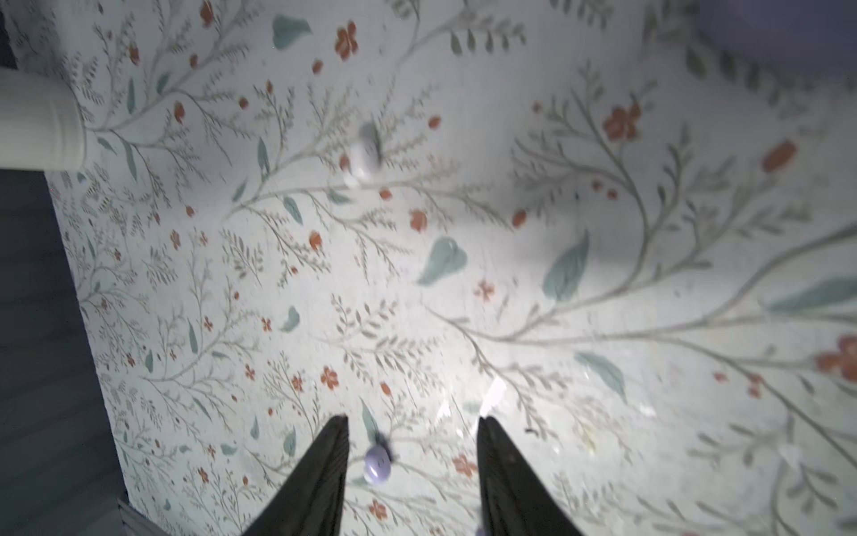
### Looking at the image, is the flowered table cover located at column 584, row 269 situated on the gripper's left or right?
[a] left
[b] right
[b]

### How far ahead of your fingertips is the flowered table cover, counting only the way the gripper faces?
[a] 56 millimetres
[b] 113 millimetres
[a]

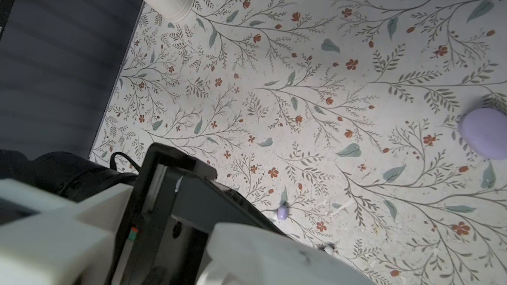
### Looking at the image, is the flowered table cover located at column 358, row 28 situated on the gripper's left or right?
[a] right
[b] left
[a]

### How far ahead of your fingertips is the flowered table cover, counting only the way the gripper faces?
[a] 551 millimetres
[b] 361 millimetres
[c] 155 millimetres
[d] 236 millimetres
[b]

